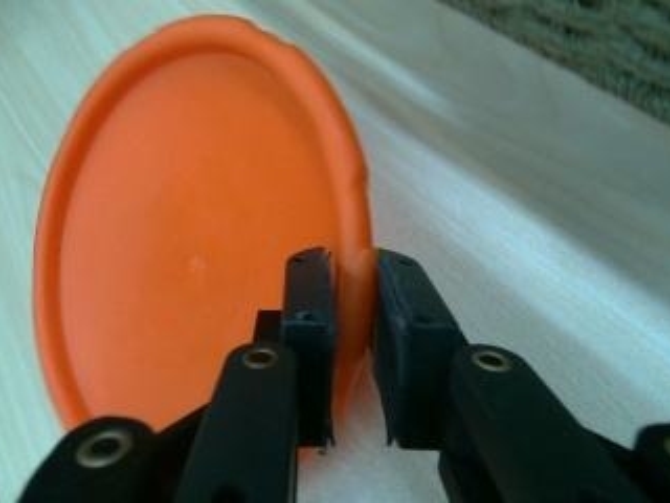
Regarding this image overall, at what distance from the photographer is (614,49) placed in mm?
126

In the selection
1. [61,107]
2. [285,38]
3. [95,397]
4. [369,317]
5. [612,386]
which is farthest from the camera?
[61,107]

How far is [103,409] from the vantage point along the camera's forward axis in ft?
0.521

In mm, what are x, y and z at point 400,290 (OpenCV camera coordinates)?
(12, 7, 84)

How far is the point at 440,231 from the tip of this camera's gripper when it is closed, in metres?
0.046

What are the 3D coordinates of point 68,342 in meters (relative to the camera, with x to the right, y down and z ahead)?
(-0.106, 0.036, 0.173)

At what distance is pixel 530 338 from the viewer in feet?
0.416

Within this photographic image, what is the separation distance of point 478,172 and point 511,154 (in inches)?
0.44

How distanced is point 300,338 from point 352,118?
0.113 metres

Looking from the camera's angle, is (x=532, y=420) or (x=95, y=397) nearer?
(x=532, y=420)

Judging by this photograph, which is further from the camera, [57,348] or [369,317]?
[57,348]

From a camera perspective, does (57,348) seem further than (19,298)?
No

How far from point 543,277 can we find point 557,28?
0.072m

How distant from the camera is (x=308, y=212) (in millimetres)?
127

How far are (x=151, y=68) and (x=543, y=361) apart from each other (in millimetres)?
169

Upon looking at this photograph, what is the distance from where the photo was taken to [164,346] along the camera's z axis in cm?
15.6

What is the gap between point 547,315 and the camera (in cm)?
12.7

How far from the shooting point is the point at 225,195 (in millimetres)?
154

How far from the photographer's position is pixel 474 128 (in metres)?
0.151

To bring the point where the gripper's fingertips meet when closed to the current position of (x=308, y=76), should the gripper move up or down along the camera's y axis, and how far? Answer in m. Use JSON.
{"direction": "up", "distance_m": 0.050}

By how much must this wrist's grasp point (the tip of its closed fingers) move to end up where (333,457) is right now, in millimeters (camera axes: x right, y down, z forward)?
(-1, 53, 20)

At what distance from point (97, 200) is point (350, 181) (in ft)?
0.428

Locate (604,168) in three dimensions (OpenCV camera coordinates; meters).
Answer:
(0.076, -0.024, 0.135)

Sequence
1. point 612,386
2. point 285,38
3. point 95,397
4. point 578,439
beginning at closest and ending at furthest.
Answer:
point 578,439, point 612,386, point 95,397, point 285,38

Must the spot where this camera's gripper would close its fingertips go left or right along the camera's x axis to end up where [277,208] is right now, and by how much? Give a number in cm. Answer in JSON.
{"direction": "left", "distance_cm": 1.8}

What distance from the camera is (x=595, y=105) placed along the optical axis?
141 mm

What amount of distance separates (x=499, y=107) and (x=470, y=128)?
1.1 cm
